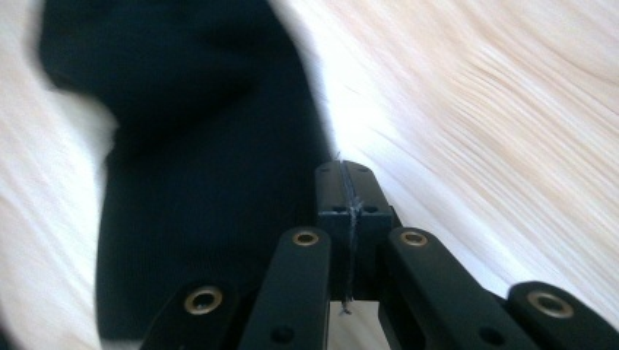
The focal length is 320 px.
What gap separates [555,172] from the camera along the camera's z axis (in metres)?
0.12

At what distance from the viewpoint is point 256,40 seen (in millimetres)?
122

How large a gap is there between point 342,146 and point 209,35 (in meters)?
0.07

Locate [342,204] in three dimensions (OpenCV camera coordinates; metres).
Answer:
(0.008, 0.008, 0.080)

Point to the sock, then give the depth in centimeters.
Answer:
(197,146), 10.1 centimeters

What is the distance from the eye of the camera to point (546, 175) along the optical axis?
0.12 metres

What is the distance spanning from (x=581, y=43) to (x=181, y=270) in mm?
186

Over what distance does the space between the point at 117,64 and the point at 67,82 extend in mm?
20

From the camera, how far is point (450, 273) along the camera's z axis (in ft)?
0.20

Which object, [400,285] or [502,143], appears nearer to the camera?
[400,285]

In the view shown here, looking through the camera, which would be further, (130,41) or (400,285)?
(130,41)

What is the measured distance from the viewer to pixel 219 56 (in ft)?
0.39

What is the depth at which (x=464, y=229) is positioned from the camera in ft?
0.37

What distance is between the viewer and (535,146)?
4.86 inches

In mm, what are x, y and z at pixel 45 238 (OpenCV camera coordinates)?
(-89, 22, 107)

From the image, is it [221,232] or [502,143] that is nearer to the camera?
[221,232]

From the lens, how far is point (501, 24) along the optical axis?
0.464 ft

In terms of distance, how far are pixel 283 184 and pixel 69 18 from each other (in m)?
0.11
